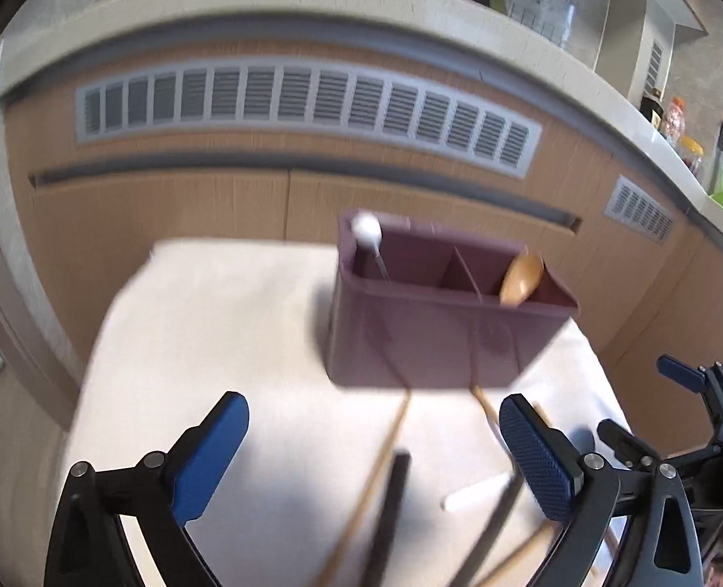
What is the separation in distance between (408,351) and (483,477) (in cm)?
11.6

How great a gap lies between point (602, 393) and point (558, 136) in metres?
0.325

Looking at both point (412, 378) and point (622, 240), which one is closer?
point (412, 378)

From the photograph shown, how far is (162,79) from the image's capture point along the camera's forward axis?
21.7 centimetres

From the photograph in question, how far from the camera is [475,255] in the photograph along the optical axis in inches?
9.61

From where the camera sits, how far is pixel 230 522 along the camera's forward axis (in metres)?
0.136

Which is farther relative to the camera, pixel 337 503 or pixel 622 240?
pixel 622 240

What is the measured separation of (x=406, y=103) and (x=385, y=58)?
5.6 centimetres

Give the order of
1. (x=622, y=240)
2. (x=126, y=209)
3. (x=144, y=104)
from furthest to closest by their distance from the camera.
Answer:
(x=622, y=240), (x=126, y=209), (x=144, y=104)

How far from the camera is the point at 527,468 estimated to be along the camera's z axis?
0.075 meters

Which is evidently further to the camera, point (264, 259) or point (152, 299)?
point (264, 259)

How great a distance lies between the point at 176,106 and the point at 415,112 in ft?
0.860

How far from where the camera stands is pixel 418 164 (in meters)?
0.327

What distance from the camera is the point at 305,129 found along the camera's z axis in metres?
0.289

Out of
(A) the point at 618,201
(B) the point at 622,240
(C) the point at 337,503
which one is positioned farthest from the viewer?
(B) the point at 622,240

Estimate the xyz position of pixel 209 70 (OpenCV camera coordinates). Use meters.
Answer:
(-0.159, -0.231, 0.226)

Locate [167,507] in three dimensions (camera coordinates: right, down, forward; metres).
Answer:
(-0.045, 0.047, 0.046)

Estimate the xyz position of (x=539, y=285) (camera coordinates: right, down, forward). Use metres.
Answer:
(0.156, -0.009, 0.240)

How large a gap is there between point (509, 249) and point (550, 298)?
56mm

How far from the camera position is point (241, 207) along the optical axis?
1.109 ft

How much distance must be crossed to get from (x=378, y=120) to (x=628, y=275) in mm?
614

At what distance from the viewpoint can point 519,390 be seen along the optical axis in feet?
0.841

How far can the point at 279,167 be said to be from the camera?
1.056 ft
